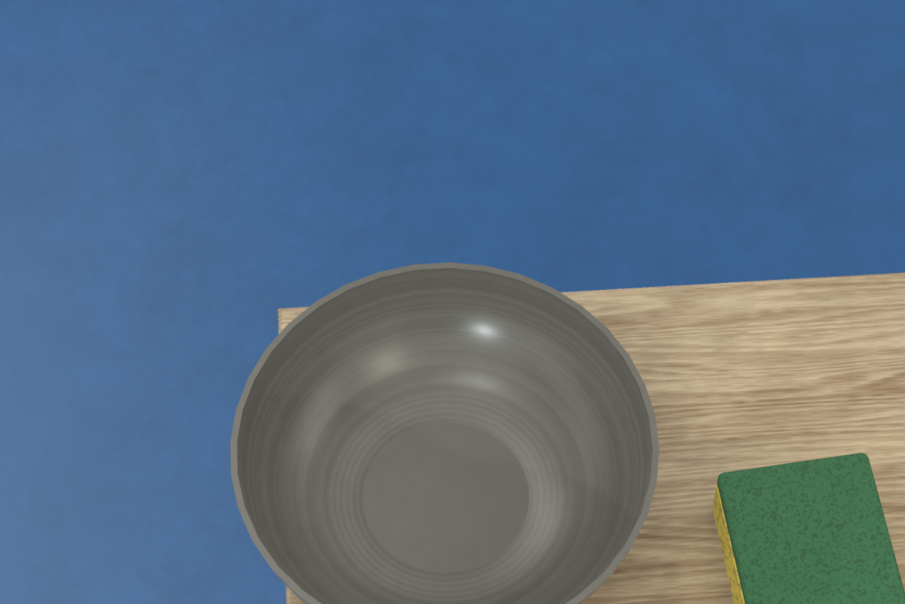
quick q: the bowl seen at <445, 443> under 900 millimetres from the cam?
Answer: No.
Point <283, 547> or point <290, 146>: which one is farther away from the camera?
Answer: point <290, 146>
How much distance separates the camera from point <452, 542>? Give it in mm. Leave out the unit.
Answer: 1144
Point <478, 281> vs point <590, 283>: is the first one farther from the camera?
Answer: No.
